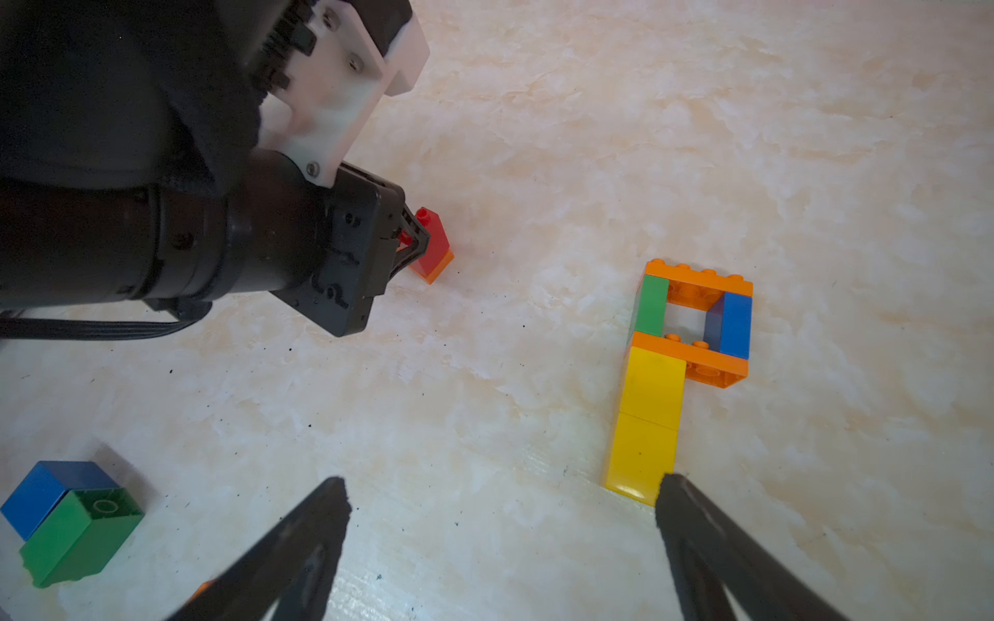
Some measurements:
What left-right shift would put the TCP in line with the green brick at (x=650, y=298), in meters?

right 0.097 m

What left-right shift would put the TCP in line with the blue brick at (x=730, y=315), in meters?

right 0.140 m

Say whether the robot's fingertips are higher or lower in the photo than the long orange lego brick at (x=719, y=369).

lower

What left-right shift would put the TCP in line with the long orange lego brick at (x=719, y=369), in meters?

right 0.127 m

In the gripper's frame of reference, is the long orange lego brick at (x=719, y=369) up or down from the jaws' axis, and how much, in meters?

down 0.036 m

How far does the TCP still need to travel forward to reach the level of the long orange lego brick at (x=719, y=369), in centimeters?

10.2 cm

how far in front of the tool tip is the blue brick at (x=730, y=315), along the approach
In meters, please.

0.125 m

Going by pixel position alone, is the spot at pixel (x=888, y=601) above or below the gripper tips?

below

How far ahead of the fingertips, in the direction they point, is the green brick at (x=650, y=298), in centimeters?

14.2 cm

